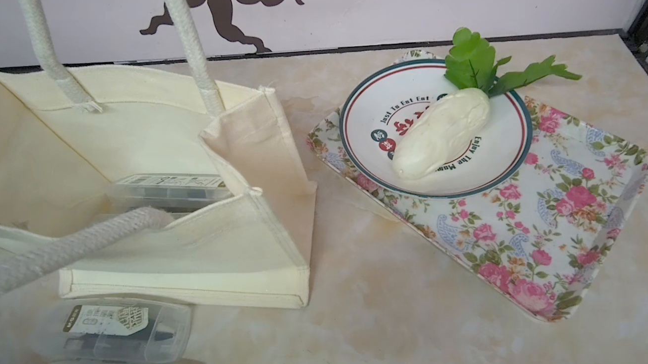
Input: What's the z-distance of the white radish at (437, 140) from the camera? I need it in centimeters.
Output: 31.5
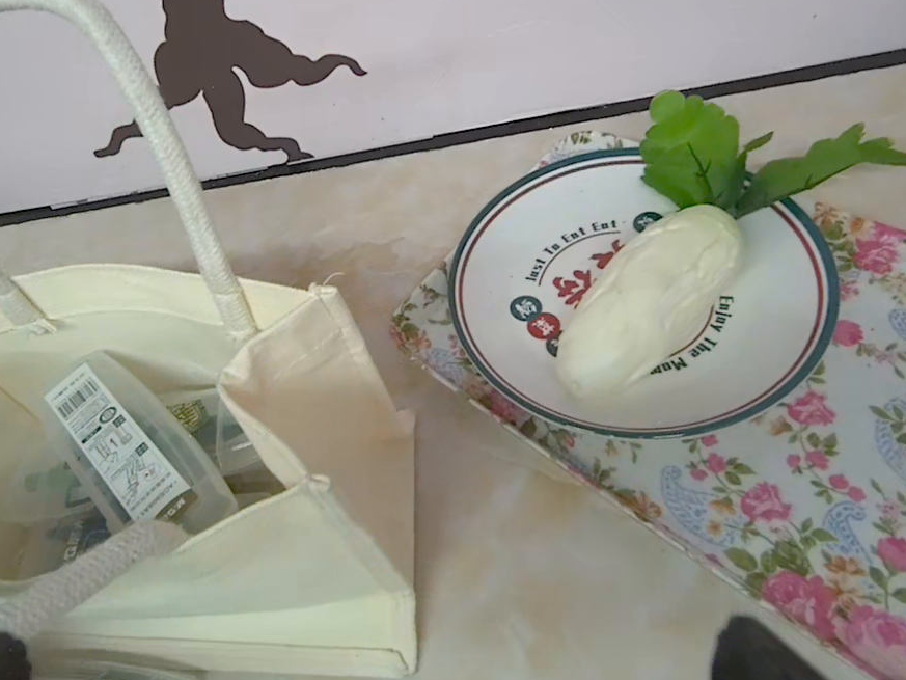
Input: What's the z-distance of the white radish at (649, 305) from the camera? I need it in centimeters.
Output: 34.3
